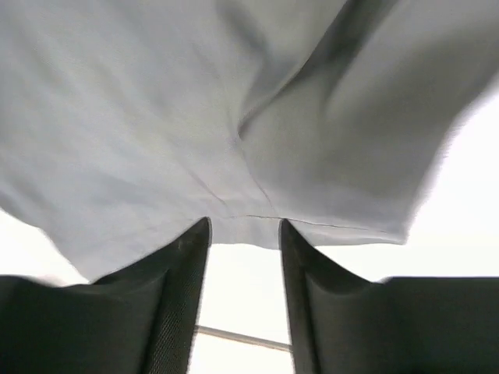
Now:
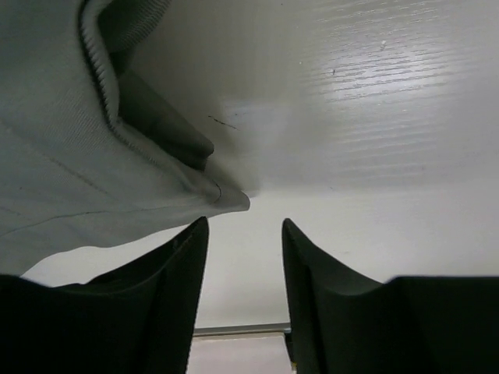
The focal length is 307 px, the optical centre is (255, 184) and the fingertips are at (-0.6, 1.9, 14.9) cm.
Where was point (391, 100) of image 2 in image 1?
out of view
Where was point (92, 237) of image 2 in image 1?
[268, 238]
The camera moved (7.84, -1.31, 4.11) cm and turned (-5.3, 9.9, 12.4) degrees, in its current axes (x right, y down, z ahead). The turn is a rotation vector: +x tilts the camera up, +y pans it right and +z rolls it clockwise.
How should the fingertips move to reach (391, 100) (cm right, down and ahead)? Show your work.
Same point in image 1: out of view, so can't triangulate
Estimated depth ≈ 14.7 cm
Right of the camera = (x - centre x) * depth / focal length = (391 - 255) * 14.7 / 307 = 6.5 cm
Down from the camera = (y - centre y) * depth / focal length = (100 - 184) * 14.7 / 307 = -4.0 cm
Offset = (right, down, depth) - fingertips = (6.5, -4.0, 14.7) - (-0.6, 1.9, 14.9) = (7.1, -5.9, -0.2) cm
Between the fingers? no
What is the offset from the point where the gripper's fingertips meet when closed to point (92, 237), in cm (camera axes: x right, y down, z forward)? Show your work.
Same point in image 1: (268, 238)
Lens distortion: small
Without the rotation = (268, 238) rotated by (5.3, -9.9, -12.4) degrees = (223, 211)
Shift in x = 223 - 92 = 131 px
Pixels from centre = 223 - 255 = -32 px
Depth = (focal length * move right - pixels from centre * move ahead) / shift = (307 * 7.84 - (-32) * 4.11) / 131 = (2406.88 - (-131.52)) / 131 = 2538.4 / 131 = 19.4 cm
Right of the camera = (x - centre x) * depth / focal length = (92 - 255) * 19.4 / 307 = -10.3 cm
Down from the camera = (y - centre y) * depth / focal length = (237 - 184) * 19.4 / 307 = 3.3 cm
Offset = (right, down, depth) - fingertips = (-10.3, 3.3, 19.4) - (-0.6, 1.9, 14.9) = (-9.7, 1.4, 4.5) cm
Between the fingers? no
